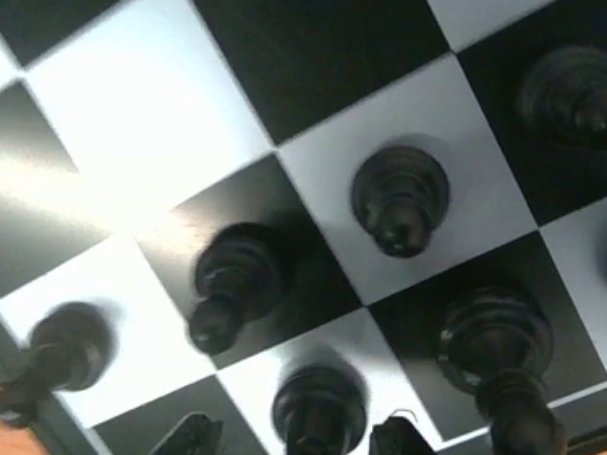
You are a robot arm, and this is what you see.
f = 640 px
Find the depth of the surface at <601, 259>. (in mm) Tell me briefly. The distance between the lens and the surface at <601, 259> is 104 mm.
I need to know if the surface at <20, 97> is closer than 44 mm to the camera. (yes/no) no
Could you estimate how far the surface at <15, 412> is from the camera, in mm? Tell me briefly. Seen from the camera, the surface at <15, 412> lies at a depth of 101 mm.
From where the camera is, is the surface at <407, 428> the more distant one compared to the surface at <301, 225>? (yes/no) no
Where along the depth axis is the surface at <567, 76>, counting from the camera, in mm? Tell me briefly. The camera sees the surface at <567, 76> at a depth of 86 mm.
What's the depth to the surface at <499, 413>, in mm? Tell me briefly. In this image, the depth of the surface at <499, 413> is roughly 86 mm.
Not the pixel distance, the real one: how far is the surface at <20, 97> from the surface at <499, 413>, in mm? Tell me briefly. The surface at <20, 97> and the surface at <499, 413> are 91 mm apart.
